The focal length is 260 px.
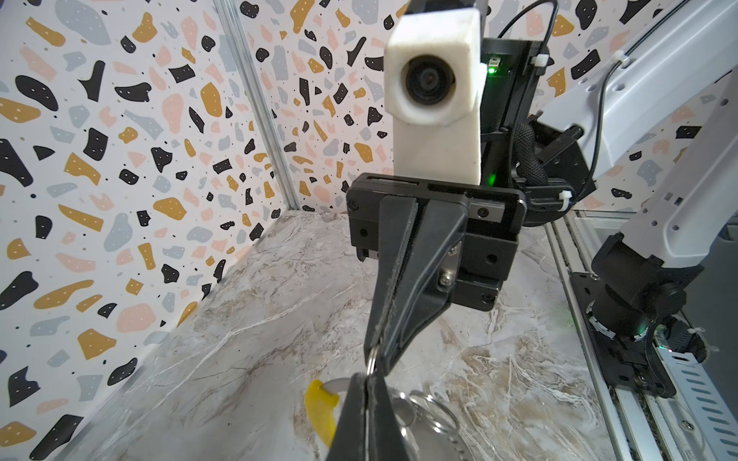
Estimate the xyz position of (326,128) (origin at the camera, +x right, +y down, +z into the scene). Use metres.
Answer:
(-0.104, -0.295, 0.707)

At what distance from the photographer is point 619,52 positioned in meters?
0.209

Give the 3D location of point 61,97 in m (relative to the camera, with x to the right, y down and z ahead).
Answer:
(-0.442, -0.202, 0.377)

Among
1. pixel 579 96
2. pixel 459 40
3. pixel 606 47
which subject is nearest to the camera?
pixel 459 40

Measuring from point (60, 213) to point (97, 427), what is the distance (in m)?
0.316

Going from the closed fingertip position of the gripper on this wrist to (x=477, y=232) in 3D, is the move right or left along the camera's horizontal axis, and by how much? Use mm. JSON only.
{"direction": "right", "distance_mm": 69}

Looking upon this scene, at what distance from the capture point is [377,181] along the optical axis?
160 millimetres

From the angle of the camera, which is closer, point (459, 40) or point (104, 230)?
point (459, 40)

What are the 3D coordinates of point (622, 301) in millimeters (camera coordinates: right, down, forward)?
(360, 75, 357)

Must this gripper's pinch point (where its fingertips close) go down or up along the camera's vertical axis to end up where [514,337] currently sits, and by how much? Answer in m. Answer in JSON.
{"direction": "down", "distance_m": 0.091}

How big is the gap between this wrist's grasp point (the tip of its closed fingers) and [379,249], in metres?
0.057

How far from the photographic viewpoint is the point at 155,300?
0.517 m

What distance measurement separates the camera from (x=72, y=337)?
40.7 cm

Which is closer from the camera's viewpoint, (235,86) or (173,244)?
(173,244)

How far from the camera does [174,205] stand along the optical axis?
0.538 m

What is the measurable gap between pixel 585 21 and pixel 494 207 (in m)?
0.563

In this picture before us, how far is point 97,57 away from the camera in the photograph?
0.409m

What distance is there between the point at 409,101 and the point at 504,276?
107 mm

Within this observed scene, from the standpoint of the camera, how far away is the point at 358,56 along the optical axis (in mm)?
587

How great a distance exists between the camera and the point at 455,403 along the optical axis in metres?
0.359

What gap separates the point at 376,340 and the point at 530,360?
399 mm

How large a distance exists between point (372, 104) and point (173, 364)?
66.3 centimetres

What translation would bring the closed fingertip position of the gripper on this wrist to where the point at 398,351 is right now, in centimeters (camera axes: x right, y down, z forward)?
(1.6, -0.7, 1.8)

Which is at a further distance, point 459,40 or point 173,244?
point 173,244

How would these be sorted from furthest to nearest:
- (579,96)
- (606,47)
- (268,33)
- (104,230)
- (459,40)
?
(268,33), (606,47), (104,230), (579,96), (459,40)

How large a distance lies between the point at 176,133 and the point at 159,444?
516 millimetres

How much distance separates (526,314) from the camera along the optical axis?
0.445 m
